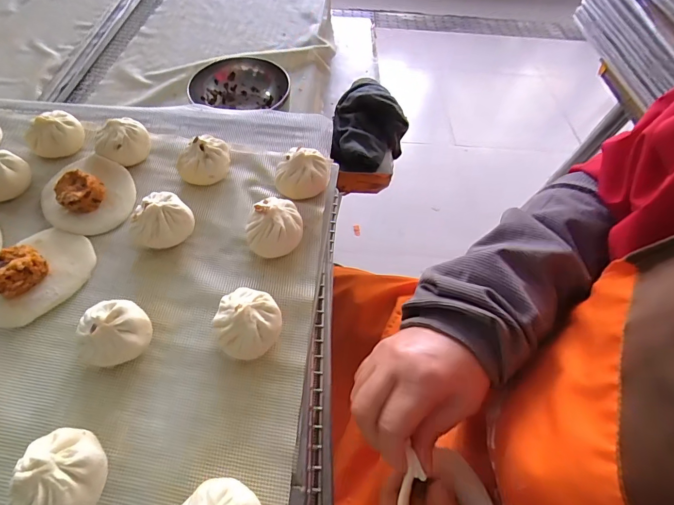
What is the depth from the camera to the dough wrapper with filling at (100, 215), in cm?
39.0
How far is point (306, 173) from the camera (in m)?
0.380
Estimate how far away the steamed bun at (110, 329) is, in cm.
29.9
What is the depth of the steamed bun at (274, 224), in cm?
35.8
